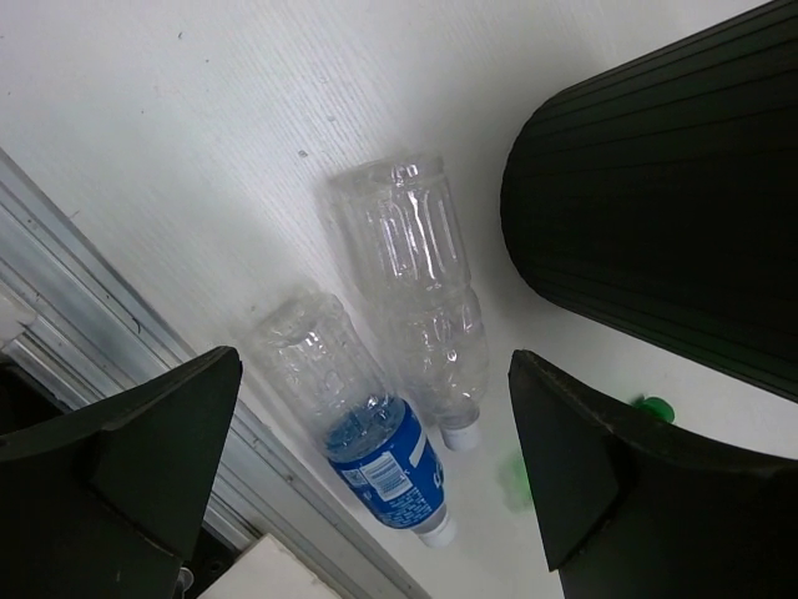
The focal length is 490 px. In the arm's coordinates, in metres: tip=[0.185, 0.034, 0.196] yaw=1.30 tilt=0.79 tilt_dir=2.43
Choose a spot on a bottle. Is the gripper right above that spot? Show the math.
Bottle: pixel (312, 356)
Spot straight below the gripper: (268, 281)
Error right in the picture ≈ 0.027 m
Error up in the picture ≈ -0.053 m
Picture right, in the arm's axes = (cos(yaw), sin(yaw)) = (cos(1.30), sin(1.30)) = (0.267, 0.964)
Picture up, in the arm's axes = (-sin(yaw), cos(yaw)) = (-0.964, 0.267)
Move = error right · picture right + error up · picture up = 0.027 · (0.267, 0.964) + (-0.053) · (-0.964, 0.267) = (0.058, 0.012) m
Goal = tip + move = (0.185, 0.034) + (0.058, 0.012) = (0.243, 0.046) m
Distance to move = √(0.058² + 0.012²) = 0.059 m
Lined up (within 0.02 m)? 0.059 ≥ 0.02, so no
